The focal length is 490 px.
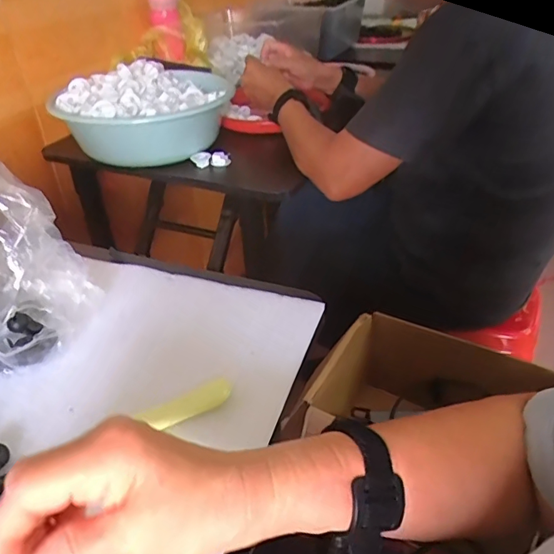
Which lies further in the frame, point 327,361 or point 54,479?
point 327,361

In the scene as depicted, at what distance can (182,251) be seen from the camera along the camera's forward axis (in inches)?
37.19

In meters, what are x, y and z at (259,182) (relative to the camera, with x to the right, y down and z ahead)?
(-0.034, -0.178, 0.929)

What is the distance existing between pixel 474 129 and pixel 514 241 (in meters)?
0.250

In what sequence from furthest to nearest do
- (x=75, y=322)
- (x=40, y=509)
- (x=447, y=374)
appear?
(x=447, y=374) → (x=75, y=322) → (x=40, y=509)

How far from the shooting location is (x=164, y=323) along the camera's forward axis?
0.462 m

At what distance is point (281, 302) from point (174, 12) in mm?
822

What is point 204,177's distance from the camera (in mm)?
773

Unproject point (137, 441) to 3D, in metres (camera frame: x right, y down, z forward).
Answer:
(-0.066, 0.078, 0.233)

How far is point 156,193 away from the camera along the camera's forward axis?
2.936 feet

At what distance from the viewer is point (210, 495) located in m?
0.238

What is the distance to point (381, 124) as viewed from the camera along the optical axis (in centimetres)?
90.9

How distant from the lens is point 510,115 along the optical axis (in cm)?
65.5

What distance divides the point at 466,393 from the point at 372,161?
373mm

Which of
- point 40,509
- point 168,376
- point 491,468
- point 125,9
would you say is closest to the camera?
point 40,509

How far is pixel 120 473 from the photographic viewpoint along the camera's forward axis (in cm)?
22.6

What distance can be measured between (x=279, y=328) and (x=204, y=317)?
0.073 m

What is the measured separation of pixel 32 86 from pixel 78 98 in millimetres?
149

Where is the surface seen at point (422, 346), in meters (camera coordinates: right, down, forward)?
(0.211, 0.100, 0.711)

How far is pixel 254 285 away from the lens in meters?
0.511

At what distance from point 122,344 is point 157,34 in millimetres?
813

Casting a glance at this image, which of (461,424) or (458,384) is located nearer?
(461,424)

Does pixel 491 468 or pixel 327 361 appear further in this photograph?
pixel 327 361
